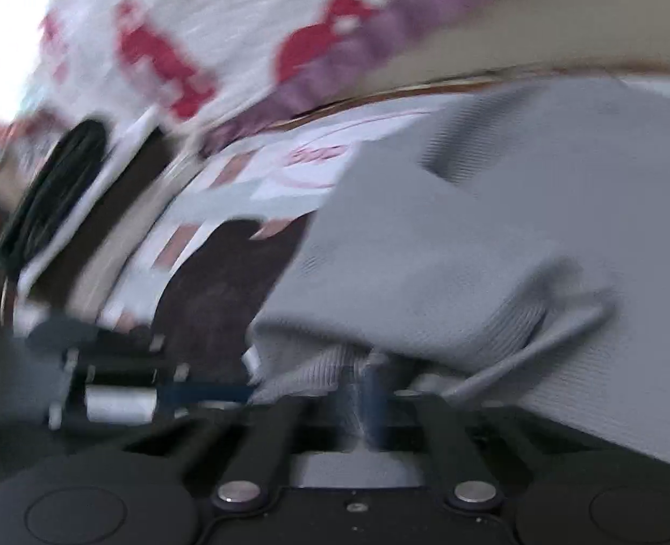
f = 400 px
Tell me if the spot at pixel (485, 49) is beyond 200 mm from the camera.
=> yes
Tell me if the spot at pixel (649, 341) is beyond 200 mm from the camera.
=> no
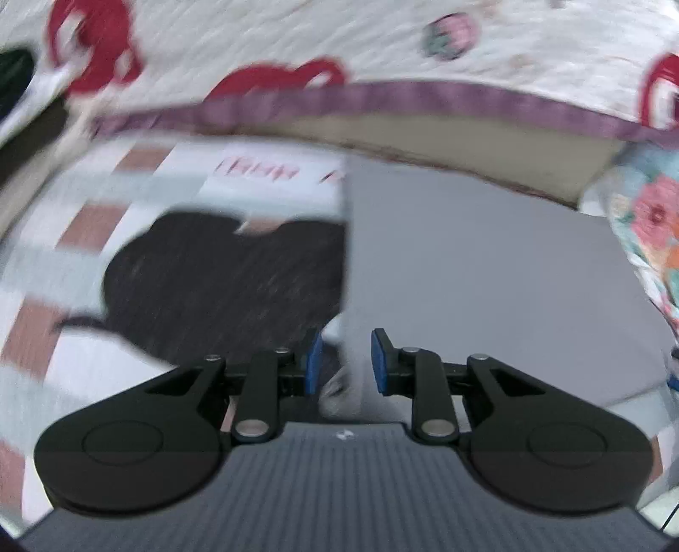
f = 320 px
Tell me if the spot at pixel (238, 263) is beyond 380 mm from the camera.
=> no
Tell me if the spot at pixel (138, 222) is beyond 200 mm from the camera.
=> yes
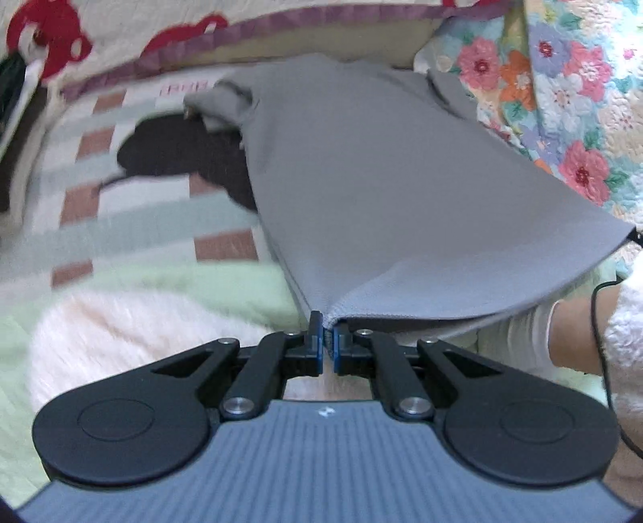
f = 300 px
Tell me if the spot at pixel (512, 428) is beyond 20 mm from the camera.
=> yes
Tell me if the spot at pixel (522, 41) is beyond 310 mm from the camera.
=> yes
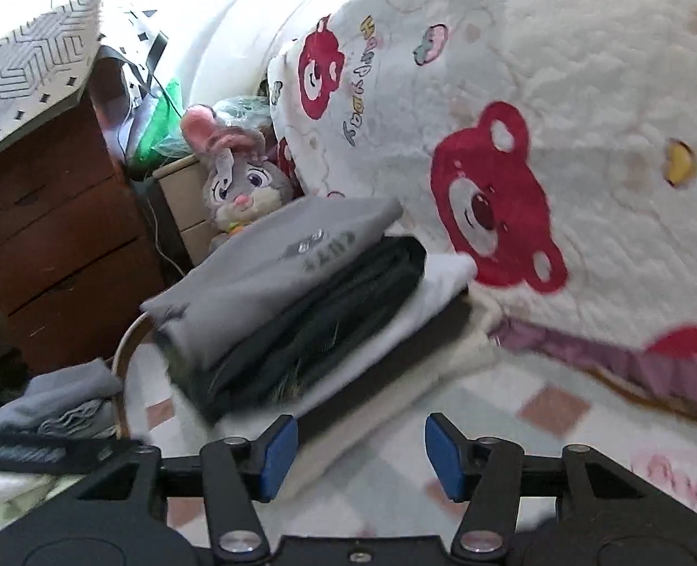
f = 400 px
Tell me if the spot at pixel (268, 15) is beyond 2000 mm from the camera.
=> no
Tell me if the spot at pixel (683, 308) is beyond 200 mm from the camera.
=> yes
